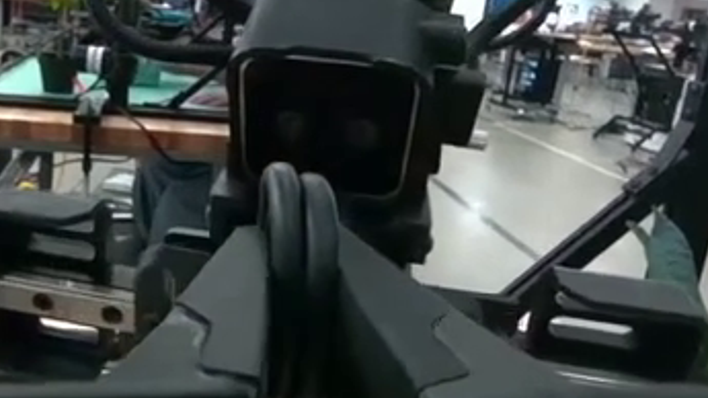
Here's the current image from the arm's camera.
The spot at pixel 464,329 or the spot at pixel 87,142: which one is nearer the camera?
Of the two, the spot at pixel 464,329 and the spot at pixel 87,142, the one nearest the camera is the spot at pixel 464,329.

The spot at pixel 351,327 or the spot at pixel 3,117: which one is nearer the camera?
Of the two, the spot at pixel 351,327 and the spot at pixel 3,117, the one nearest the camera is the spot at pixel 351,327.

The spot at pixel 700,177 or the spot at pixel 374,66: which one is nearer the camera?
Of the two, the spot at pixel 700,177 and the spot at pixel 374,66, the one nearest the camera is the spot at pixel 374,66.

